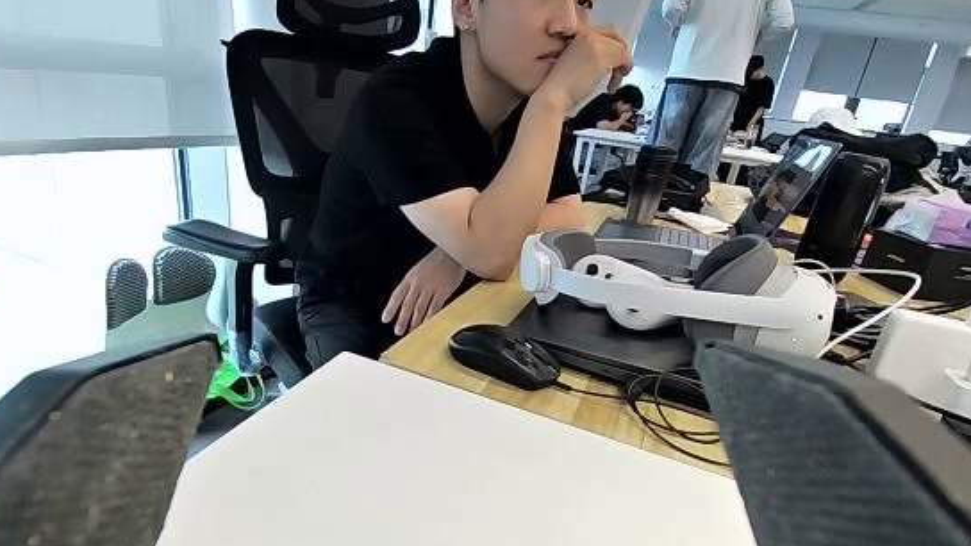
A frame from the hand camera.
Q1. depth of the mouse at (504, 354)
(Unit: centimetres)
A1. Close to 48.1 centimetres.

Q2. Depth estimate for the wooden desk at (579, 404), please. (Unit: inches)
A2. About 18.2 inches from the camera.

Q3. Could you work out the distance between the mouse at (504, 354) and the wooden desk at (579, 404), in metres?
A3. I'd say 0.078 metres.

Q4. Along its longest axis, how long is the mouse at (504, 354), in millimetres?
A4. Estimated 106 millimetres.

